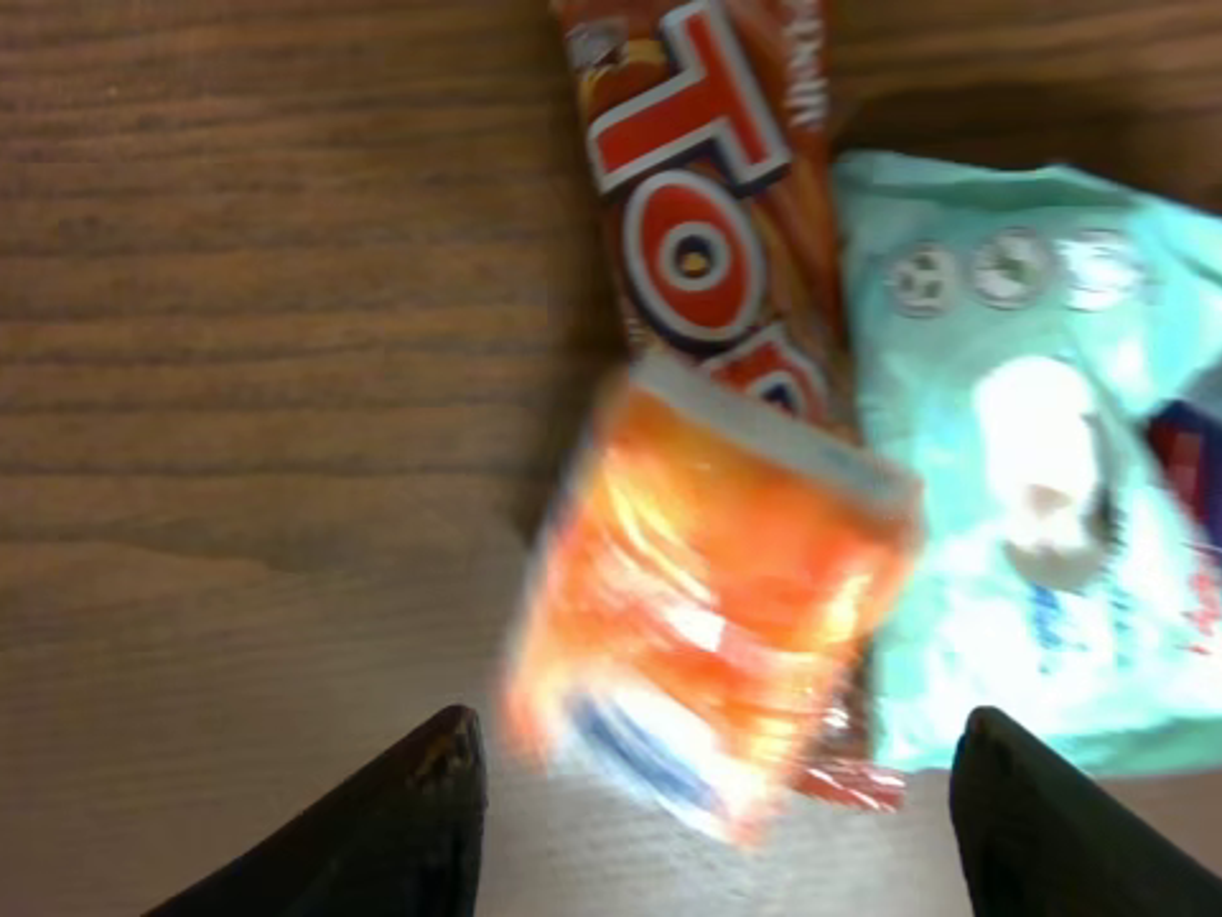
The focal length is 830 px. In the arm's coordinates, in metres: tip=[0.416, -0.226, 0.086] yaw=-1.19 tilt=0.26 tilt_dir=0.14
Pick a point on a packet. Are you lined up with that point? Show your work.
Packet: pixel (729, 538)
Spot straight below the gripper: (696, 651)
Offset right in the image ≈ 0.004 m
Offset up in the image ≈ 0.017 m
Image right, in the arm's axes = (cos(yaw), sin(yaw)) = (cos(-1.19), sin(-1.19)) = (0.372, -0.928)
Image up, in the arm's axes = (-sin(yaw), cos(yaw)) = (0.928, 0.372)
Move = offset right × image right + offset up × image up = 0.004 × (0.372, -0.928) + 0.017 × (0.928, 0.372) = (0.017, 0.003) m
Target = tip + move = (0.416, -0.226) + (0.017, 0.003) = (0.433, -0.223) m
Distance to move = √(0.017² + 0.003²) = 0.017 m
Lined up (within 0.02 m)? 0.017 < 0.02, so yes
